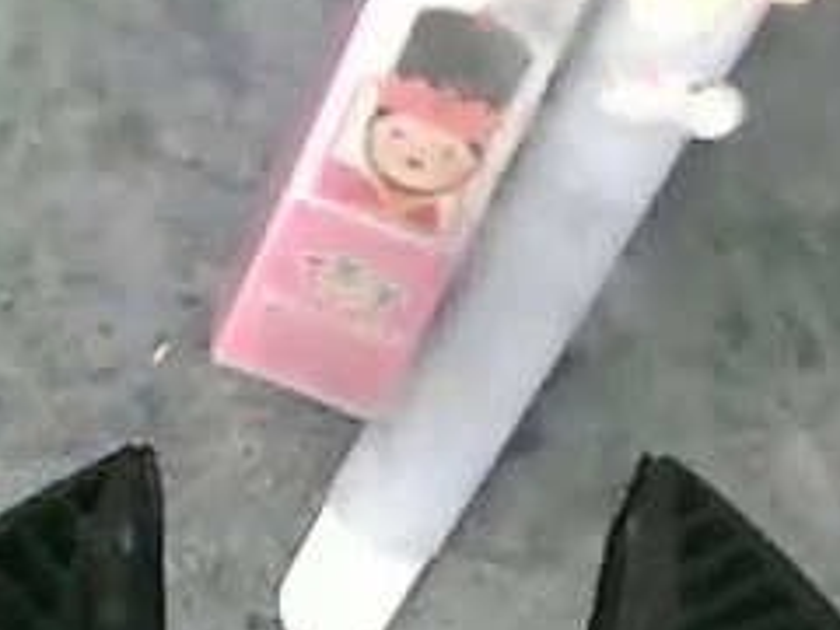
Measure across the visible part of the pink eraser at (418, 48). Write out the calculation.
True size ≈ 1.6 cm
Endpoints: (353, 20), (536, 99)
Size in pixels = √((536 − 353)² + (99 − 20)²) = 199 px
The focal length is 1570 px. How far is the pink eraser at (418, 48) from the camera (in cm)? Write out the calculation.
Depth = focal length × true size / size in pixels = 1570 × 1.6 / 199 = 12.6 cm
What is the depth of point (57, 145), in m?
0.144
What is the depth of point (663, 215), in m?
0.145
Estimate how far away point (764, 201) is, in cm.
14.5
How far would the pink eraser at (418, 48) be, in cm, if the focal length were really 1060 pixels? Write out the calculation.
Depth = focal length × true size / size in pixels = 1060 × 1.6 / 199 = 8.5 cm
